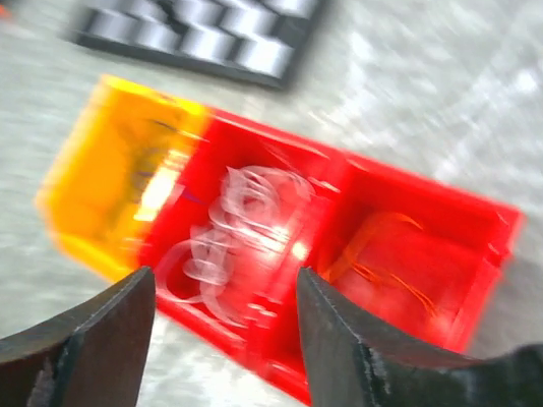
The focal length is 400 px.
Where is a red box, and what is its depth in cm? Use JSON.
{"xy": [425, 244], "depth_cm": 32.3}
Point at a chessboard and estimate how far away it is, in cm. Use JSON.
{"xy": [244, 33], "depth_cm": 41.9}
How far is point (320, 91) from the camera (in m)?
0.394
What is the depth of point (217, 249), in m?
0.370
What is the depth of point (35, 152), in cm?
51.1
